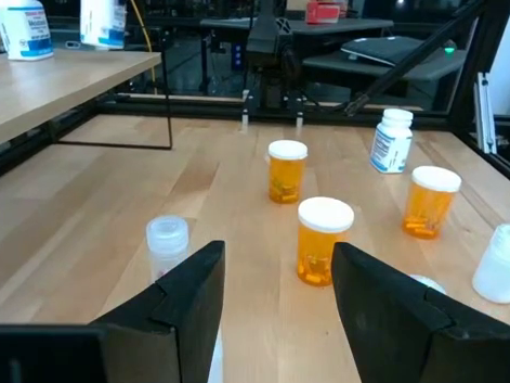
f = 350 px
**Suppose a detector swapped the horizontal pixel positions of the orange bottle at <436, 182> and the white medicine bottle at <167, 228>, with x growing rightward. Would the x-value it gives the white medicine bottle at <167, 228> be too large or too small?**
too large

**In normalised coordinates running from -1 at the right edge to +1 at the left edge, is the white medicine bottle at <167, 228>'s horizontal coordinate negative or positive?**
positive

